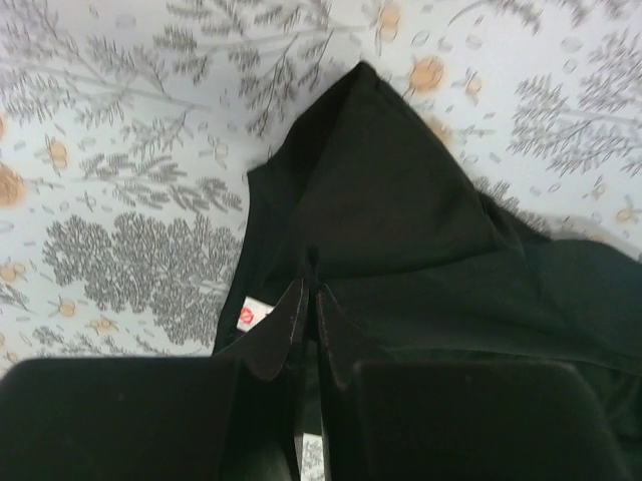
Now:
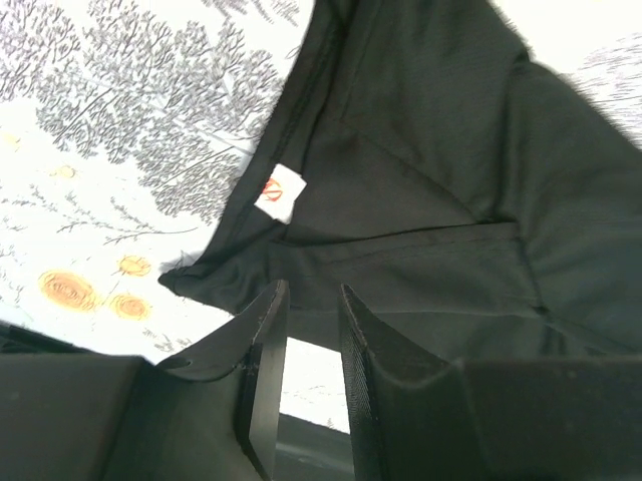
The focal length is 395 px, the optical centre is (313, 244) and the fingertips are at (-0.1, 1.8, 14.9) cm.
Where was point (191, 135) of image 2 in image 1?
[186, 286]
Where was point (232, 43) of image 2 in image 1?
[203, 226]
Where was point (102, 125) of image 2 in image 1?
[127, 289]
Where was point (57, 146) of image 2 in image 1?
[99, 307]
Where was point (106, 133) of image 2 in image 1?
[130, 294]
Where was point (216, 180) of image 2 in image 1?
[207, 314]
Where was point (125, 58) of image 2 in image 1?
[139, 246]
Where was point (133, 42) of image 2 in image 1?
[143, 236]
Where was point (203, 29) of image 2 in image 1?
[184, 221]
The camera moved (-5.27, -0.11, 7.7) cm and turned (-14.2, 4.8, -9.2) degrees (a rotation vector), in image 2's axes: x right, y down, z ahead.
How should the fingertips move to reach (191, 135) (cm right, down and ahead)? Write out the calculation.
Same point in image 1: (186, 286)
Lens distortion: small
With the camera's turn undone = (186, 286) rotated by (14.2, -4.8, 9.2) degrees = (149, 163)
Disparity in x = 149 - 191 = -42 px
Pixels from centre = 149 - 313 = -164 px
Depth = (focal length · move right - pixels from centre · move ahead) / disparity = (395 · (-5.27) - (-164) · 7.7) / (-42) = (-2081.65 - (-1262.8)) / (-42) = -818.85 / (-42) = 19.5 cm
Right of the camera = (x - centre x) · depth / focal length = (191 - 313) · 19.5 / 395 = -6.0 cm
Down from the camera = (y - centre y) · depth / focal length = (135 - 244) · 19.5 / 395 = -5.4 cm
Offset = (right, down, depth) - fingertips = (-6.0, -5.4, 19.5) - (-0.1, 1.8, 14.9) = (-5.9, -7.2, 4.6) cm
Is that point where the fingertips would close? no
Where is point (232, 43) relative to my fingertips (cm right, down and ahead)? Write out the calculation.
Same point in image 1: (203, 226)
Lens distortion: small
With the camera's turn undone = (203, 226) rotated by (14.2, -4.8, 9.2) degrees = (173, 101)
Disparity in x = 173 - 232 = -59 px
Pixels from centre = 173 - 313 = -140 px
Depth = (focal length · move right - pixels from centre · move ahead) / disparity = (395 · (-5.27) - (-140) · 7.7) / (-59) = (-2081.65 - (-1078)) / (-59) = -1003.65 / (-59) = 17.0 cm
Right of the camera = (x - centre x) · depth / focal length = (232 - 313) · 17.0 / 395 = -3.5 cm
Down from the camera = (y - centre y) · depth / focal length = (43 - 244) · 17.0 / 395 = -8.7 cm
Offset = (right, down, depth) - fingertips = (-3.5, -8.7, 17.0) - (-0.1, 1.8, 14.9) = (-3.4, -10.5, 2.1) cm
Is that point where the fingertips would close? no
